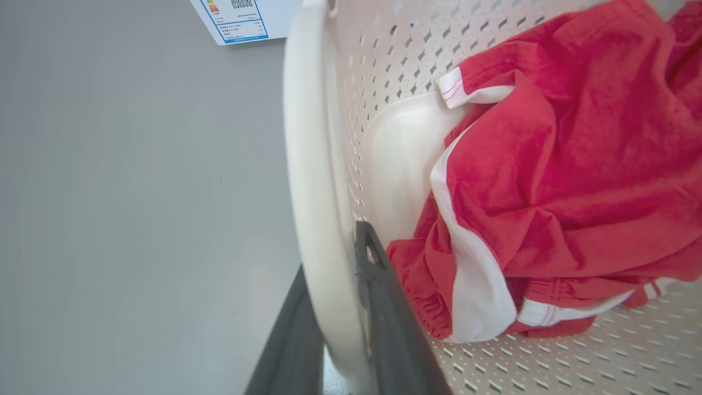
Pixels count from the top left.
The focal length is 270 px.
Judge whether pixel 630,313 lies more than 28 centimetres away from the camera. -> No.
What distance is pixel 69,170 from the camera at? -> 26.6 centimetres.
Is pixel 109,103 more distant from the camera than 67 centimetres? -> No.
